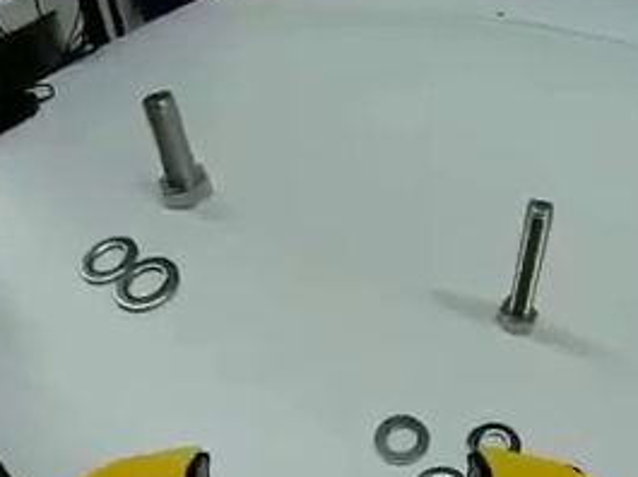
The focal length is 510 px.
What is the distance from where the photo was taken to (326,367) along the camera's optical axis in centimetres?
19.9

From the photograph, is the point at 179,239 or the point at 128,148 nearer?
the point at 179,239

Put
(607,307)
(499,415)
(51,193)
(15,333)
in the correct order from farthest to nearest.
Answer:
(51,193) → (15,333) → (607,307) → (499,415)

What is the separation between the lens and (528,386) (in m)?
0.177

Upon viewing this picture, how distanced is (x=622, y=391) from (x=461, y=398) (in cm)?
6.5

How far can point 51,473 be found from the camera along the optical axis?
16.9 centimetres

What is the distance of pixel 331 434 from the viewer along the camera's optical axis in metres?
0.175

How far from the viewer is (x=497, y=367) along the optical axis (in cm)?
18.6

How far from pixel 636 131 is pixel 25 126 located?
55.6 cm

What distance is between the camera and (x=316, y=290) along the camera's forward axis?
0.232 m

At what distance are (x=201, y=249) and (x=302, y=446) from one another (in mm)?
129

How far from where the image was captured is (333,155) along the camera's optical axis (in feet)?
1.046

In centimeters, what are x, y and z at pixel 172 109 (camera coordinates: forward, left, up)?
(27.0, 8.2, 7.2)

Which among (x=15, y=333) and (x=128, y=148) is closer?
(x=15, y=333)

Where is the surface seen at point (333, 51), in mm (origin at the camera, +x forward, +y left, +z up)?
(468, -14, 179)

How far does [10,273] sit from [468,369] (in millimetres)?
264

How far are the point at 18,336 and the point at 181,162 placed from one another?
136 millimetres

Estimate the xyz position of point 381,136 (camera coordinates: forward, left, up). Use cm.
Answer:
(33.1, -4.1, 6.8)

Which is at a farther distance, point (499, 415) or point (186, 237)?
point (186, 237)

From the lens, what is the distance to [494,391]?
0.585 feet

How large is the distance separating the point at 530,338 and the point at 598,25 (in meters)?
0.456

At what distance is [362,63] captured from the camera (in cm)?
43.5

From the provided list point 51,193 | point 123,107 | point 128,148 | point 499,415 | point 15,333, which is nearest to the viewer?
point 499,415
